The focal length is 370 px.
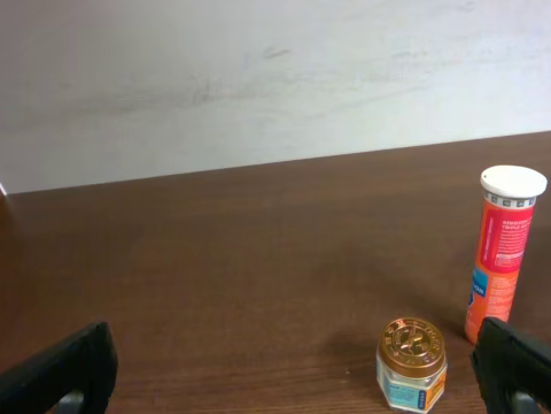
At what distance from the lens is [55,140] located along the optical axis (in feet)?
2.164

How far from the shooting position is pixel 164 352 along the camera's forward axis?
319mm

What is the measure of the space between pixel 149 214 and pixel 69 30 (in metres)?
0.302

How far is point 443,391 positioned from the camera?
0.801ft

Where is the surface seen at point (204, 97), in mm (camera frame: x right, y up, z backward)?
(-111, 175, -602)

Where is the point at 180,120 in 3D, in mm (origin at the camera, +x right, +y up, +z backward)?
(-154, 143, -624)

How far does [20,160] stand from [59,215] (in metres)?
0.174

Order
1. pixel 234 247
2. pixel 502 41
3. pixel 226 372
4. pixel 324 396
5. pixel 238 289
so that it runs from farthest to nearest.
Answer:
pixel 502 41 > pixel 234 247 > pixel 238 289 > pixel 226 372 > pixel 324 396

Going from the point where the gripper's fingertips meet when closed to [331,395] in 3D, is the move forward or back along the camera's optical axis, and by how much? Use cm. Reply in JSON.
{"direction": "forward", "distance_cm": 16.3}

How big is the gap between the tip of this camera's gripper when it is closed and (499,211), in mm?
174

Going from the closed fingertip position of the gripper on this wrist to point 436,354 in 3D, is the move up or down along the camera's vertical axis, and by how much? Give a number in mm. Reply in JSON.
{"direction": "down", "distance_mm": 52}

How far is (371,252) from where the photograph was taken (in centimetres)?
38.7

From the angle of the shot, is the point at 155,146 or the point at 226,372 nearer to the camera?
the point at 226,372

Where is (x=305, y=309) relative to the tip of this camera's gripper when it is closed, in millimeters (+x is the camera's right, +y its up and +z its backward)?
(23, -58, -238)

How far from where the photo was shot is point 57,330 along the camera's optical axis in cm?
36.7

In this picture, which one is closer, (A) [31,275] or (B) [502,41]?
(A) [31,275]

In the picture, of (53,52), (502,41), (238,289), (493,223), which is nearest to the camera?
(493,223)

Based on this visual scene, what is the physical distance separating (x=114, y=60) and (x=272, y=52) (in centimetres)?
24.5

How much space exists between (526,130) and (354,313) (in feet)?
1.596

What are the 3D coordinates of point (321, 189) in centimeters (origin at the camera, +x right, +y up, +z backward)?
(6.7, 2.5, -53.0)

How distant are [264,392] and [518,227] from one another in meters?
0.204

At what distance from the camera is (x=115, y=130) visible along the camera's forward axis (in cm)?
64.3

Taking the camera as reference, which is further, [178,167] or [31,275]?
[178,167]

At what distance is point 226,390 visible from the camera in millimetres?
277

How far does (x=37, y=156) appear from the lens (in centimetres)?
67.8

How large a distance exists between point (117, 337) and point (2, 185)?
53.6 cm

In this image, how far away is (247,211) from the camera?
0.511m
